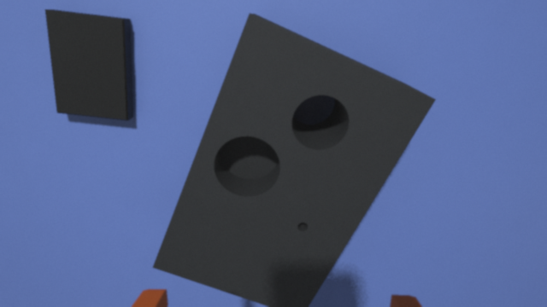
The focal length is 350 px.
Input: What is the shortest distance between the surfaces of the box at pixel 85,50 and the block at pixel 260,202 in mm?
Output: 43mm
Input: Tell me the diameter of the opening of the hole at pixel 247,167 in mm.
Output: 32mm
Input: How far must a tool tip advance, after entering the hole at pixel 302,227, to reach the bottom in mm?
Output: 5mm
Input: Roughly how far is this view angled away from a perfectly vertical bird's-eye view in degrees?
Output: 22 degrees
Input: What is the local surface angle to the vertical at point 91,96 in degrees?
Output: 90 degrees
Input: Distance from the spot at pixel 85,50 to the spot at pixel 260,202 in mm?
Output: 118mm
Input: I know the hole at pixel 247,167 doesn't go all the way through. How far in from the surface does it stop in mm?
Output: 20mm
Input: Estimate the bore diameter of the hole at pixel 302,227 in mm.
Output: 5mm
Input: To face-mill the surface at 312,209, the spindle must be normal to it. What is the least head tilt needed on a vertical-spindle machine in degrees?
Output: 0 degrees
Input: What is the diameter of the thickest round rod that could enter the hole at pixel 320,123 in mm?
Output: 26mm
